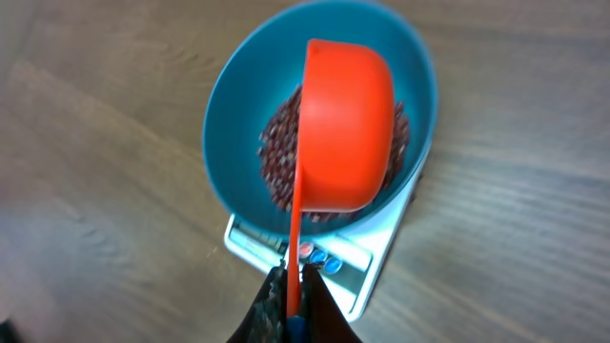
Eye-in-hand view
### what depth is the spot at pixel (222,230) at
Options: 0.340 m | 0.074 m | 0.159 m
0.340 m

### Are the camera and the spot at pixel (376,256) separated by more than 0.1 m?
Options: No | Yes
Yes

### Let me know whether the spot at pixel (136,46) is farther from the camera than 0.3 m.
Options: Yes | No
Yes

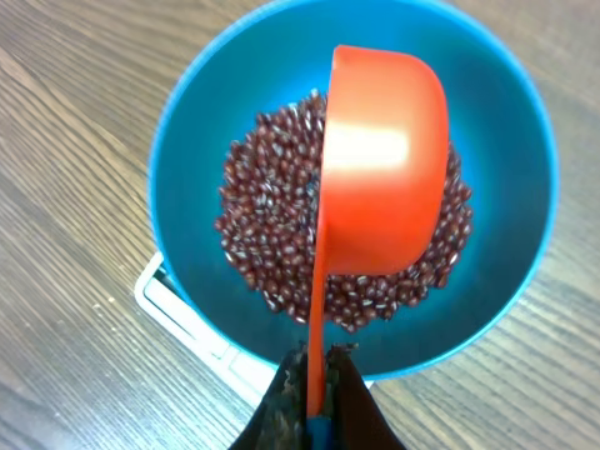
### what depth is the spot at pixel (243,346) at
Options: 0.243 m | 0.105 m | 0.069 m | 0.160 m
0.160 m

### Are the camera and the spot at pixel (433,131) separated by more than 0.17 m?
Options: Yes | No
No

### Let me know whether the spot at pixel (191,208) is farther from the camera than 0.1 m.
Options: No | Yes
Yes

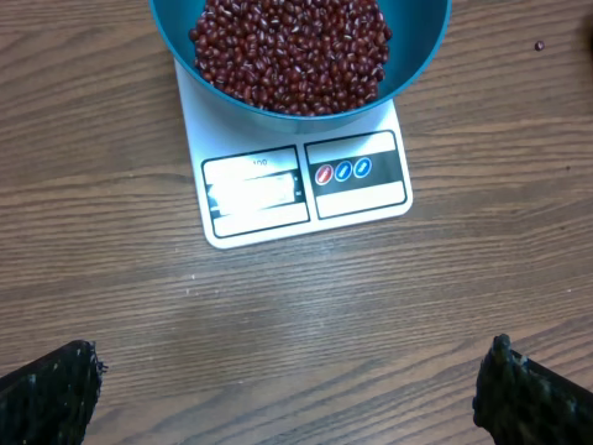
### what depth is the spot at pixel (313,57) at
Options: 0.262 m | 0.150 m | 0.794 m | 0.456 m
0.262 m

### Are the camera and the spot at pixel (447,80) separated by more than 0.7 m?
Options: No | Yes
No

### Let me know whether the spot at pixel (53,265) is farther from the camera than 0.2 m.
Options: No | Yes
Yes

